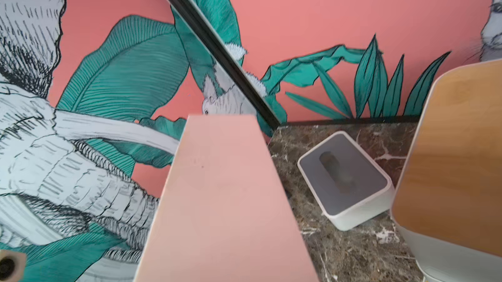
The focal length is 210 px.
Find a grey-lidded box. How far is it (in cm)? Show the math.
Position in the image: (349, 184)
Endpoints: (325, 139), (369, 218)
Apparent span = √((369 - 325)² + (218 - 139)²) = 90 px
Physical span ≈ 18.6 cm
Depth = focal length × physical span / apparent span = 210 × 18.6 / 90 = 43.4 cm
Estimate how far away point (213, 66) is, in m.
0.643
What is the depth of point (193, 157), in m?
0.127
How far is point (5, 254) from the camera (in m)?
0.204
